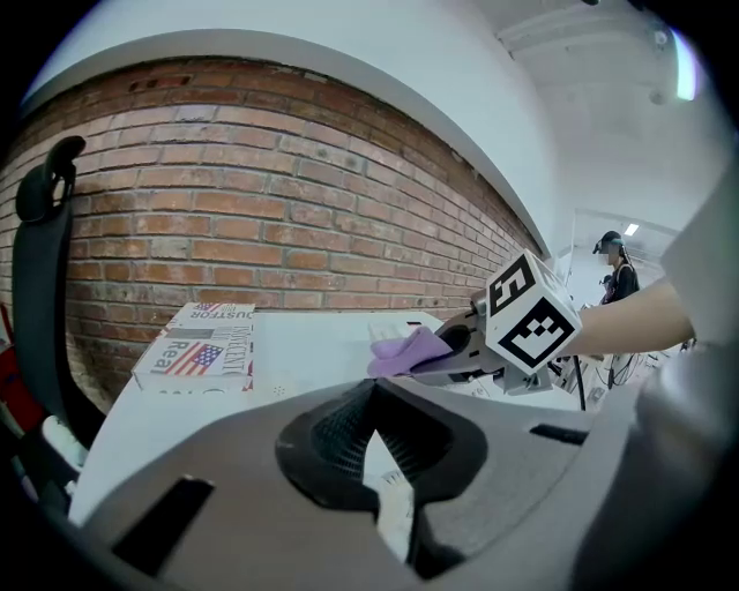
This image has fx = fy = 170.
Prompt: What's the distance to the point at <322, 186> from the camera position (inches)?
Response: About 16.4 inches.

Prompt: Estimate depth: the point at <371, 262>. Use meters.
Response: About 0.558 meters.

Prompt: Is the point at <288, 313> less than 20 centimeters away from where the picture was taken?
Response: No.

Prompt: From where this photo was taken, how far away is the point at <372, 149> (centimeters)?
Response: About 44.1 centimeters.

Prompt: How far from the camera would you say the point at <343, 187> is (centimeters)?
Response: About 44.3 centimeters.

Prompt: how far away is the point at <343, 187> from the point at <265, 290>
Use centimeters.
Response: About 35.6 centimeters.

